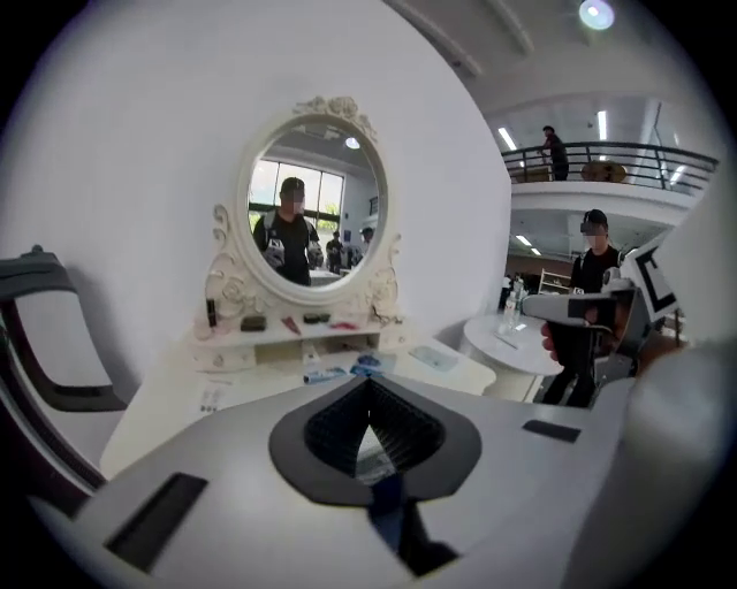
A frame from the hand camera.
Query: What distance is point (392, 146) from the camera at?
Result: Approx. 21.8 in.
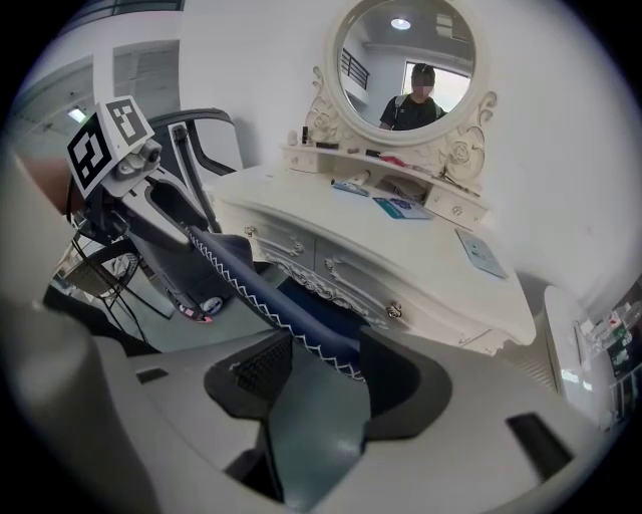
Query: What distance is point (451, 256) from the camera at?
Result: Approx. 9.7 in.
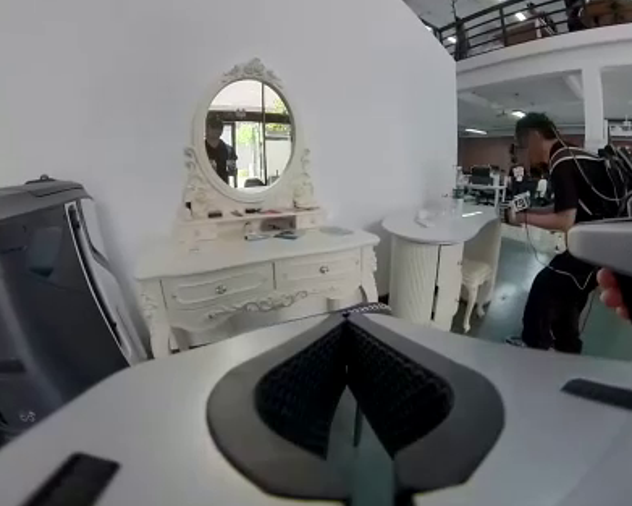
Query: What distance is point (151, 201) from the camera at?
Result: Approx. 39.6 in.
